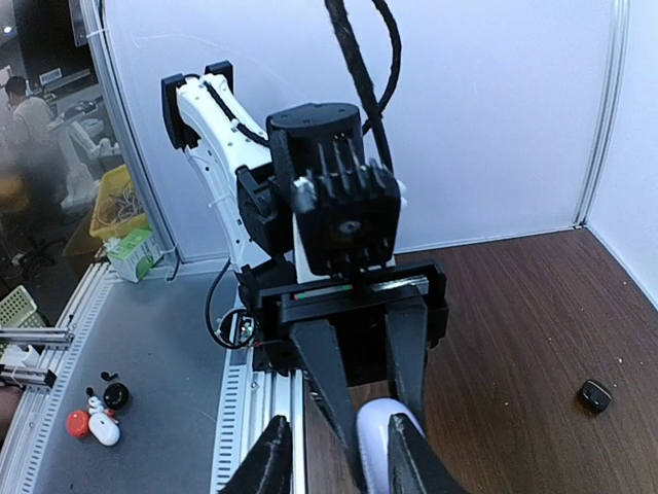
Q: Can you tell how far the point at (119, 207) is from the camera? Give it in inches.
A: It's roughly 33.4 inches from the lens.
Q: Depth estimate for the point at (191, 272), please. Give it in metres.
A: Estimated at 0.722 metres.
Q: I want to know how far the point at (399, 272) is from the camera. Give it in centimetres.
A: Depth: 18.1 centimetres.
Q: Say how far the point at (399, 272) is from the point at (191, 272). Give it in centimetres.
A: Close to 64.4 centimetres.
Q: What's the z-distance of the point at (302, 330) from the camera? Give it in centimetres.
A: Estimated at 15.3 centimetres.
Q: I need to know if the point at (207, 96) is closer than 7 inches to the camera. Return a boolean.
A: false
